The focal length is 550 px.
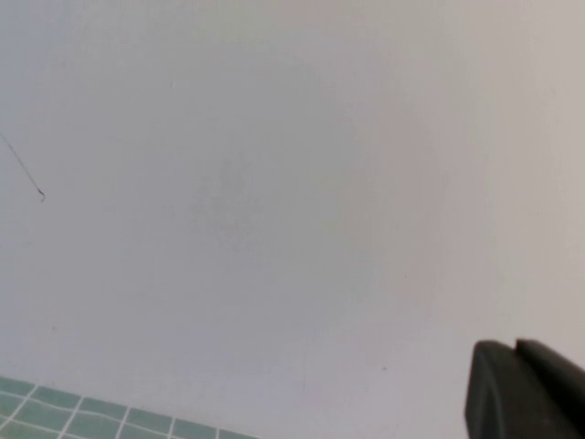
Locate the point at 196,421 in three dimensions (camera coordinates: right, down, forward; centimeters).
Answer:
(-9.3, 20.6, 58.4)

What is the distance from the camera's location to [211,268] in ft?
1.826

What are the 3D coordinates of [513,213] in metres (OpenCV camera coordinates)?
(0.233, -0.013, 0.568)

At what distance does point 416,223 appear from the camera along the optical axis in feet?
1.844

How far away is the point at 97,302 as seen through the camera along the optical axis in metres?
0.555

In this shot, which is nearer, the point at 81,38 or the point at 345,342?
the point at 81,38

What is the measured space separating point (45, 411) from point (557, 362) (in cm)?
52.2

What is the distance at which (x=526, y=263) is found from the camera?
0.579 metres

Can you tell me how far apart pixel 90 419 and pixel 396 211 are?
35.9cm

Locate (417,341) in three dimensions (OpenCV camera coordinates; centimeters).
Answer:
(14.0, 12.3, 58.6)

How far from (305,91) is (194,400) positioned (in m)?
0.335

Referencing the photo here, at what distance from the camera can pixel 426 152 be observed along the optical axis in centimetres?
54.9

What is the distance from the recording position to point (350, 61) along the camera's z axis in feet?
1.734

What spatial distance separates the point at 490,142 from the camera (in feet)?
1.812

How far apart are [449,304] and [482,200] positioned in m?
0.113

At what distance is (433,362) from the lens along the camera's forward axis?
592 millimetres

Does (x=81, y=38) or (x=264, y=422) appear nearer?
(x=81, y=38)

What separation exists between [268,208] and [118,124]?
0.534ft

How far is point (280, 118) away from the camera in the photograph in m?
0.533

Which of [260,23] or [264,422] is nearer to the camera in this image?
[260,23]

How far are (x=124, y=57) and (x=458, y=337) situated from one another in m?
0.437
